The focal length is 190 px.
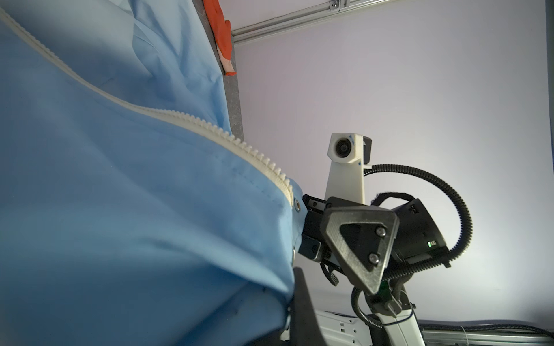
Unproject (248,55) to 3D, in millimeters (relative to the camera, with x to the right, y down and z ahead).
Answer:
(-120, -407, 737)

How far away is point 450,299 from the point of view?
0.643 metres

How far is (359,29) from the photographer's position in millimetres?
656

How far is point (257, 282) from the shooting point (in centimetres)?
7.7

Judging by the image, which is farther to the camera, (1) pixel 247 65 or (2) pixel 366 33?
(1) pixel 247 65

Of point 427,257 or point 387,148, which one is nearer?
point 427,257

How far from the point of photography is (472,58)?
598 mm

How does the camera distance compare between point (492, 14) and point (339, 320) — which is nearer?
point (339, 320)

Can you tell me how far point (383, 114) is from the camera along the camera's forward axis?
0.658 meters

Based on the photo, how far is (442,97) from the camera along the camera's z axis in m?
0.620

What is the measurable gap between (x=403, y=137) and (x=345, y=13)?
1.428 feet

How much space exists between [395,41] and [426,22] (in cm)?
9.9

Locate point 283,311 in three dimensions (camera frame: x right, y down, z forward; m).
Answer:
(0.001, 0.046, 0.068)

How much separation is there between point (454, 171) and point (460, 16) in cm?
44.8

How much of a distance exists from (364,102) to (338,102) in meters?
0.087

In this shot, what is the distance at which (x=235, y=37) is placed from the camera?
72.4 centimetres

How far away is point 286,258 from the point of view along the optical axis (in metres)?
0.084

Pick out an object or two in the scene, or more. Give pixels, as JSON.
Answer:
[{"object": "jacket", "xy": [120, 224]}]
